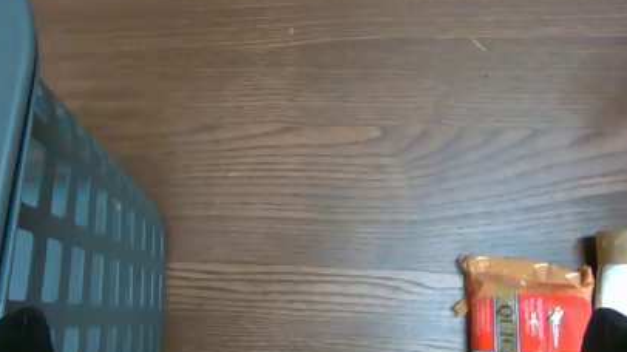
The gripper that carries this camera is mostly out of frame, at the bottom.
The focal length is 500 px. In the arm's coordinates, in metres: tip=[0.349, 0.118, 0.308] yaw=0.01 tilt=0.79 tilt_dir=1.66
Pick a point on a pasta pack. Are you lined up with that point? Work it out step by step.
Pasta pack: at (527, 295)
Where the gripper would land if lowered straight down: (339, 334)
Gap right in the picture ≈ 0.136 m
Gap up in the picture ≈ 0.027 m
Picture right, in the arm's axes = (cos(yaw), sin(yaw)) = (cos(0.01), sin(0.01)) = (1.000, 0.010)
Picture up, in the arm's axes = (-sin(yaw), cos(yaw)) = (-0.010, 1.000)
Move = gap right · picture right + gap up · picture up = 0.136 · (1.000, 0.010) + 0.027 · (-0.010, 1.000) = (0.136, 0.028) m
New position = tip + move = (0.349, 0.118) + (0.136, 0.028) = (0.485, 0.146) m
Distance to move = √(0.136² + 0.028²) = 0.139 m
Lined up (within 0.02 m)? 0.139 ≥ 0.02, so no
